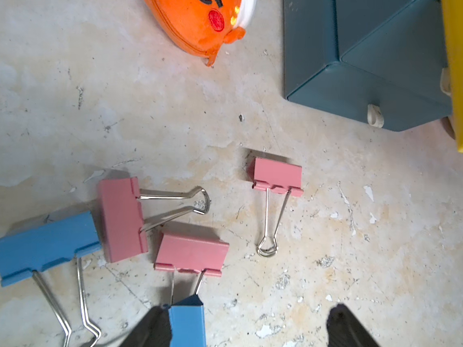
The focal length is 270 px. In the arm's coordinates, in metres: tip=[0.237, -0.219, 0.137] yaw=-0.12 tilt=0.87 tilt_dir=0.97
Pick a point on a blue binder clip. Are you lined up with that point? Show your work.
Blue binder clip: pixel (188, 340)
Spot straight below the gripper: (171, 280)
Offset right in the picture ≈ 0.009 m
Offset up in the picture ≈ -0.034 m
Picture right, in the arm's axes = (cos(yaw), sin(yaw)) = (cos(-0.12), sin(-0.12)) = (0.993, -0.120)
Picture up, in the arm's axes = (-sin(yaw), cos(yaw)) = (0.120, 0.993)
Move = offset right × picture right + offset up × picture up = 0.009 × (0.993, -0.120) + (-0.034) × (0.120, 0.993) = (0.005, -0.035) m
Goal = tip + move = (0.237, -0.219) + (0.005, -0.035) = (0.242, -0.254) m
Distance to move = √(0.005² + (-0.035)²) = 0.035 m
Lined up (within 0.02 m)? 0.035 ≥ 0.02, so no
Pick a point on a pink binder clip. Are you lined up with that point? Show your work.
Pink binder clip: pixel (192, 254)
Spot straight below the gripper: (171, 280)
Offset right in the picture ≈ 0.010 m
Offset up in the picture ≈ 0.018 m
Picture right, in the arm's axes = (cos(yaw), sin(yaw)) = (cos(-0.12), sin(-0.12)) = (0.993, -0.120)
Picture up, in the arm's axes = (-sin(yaw), cos(yaw)) = (0.120, 0.993)
Move = offset right × picture right + offset up × picture up = 0.010 × (0.993, -0.120) + 0.018 × (0.120, 0.993) = (0.012, 0.017) m
Goal = tip + move = (0.237, -0.219) + (0.012, 0.017) = (0.249, -0.202) m
Distance to move = √(0.012² + 0.017²) = 0.021 m
Lined up (within 0.02 m)? 0.021 ≥ 0.02, so no
